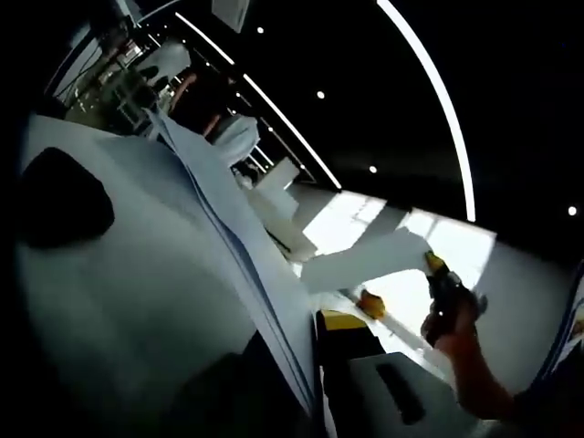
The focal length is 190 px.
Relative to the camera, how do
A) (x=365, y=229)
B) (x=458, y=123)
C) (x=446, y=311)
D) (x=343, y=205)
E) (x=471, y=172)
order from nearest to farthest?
(x=446, y=311) → (x=458, y=123) → (x=471, y=172) → (x=365, y=229) → (x=343, y=205)

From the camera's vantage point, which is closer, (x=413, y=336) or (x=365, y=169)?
(x=413, y=336)

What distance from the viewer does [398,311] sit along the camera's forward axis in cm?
221.2

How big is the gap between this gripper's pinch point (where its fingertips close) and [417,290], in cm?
273.4

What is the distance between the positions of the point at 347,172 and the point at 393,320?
335.9 cm

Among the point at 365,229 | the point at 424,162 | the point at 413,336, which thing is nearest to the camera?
the point at 413,336

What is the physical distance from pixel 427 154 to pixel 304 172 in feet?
14.064

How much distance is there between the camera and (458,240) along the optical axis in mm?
2211

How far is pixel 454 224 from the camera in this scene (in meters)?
2.395

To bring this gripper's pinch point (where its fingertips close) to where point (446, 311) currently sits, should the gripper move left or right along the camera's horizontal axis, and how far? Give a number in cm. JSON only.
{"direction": "right", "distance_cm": 24.4}

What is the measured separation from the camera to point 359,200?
4375 mm

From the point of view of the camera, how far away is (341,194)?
197.10 inches

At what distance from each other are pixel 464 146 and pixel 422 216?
1.790 metres

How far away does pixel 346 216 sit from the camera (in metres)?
4.309

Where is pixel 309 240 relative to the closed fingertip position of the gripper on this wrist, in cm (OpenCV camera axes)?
(0.6, 4.9, 82.3)

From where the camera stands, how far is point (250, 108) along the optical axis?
473.1 cm

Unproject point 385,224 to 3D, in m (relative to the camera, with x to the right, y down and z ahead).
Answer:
(1.413, 0.069, 3.379)

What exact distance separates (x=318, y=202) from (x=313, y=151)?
5.570ft

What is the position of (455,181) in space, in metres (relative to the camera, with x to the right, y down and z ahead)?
(2.111, -0.564, 2.145)

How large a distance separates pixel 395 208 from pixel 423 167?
1116 mm

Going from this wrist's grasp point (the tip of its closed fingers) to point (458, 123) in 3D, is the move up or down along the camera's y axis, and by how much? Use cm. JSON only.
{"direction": "up", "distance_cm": 94.0}

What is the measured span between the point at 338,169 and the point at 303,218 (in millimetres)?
1695

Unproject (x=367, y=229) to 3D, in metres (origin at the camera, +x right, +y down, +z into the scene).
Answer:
(1.110, 0.176, 3.571)

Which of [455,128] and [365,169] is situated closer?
[455,128]

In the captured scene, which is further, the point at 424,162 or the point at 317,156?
the point at 317,156

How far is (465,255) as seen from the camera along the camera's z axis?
6.519 ft

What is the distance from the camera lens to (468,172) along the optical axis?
148.3 cm
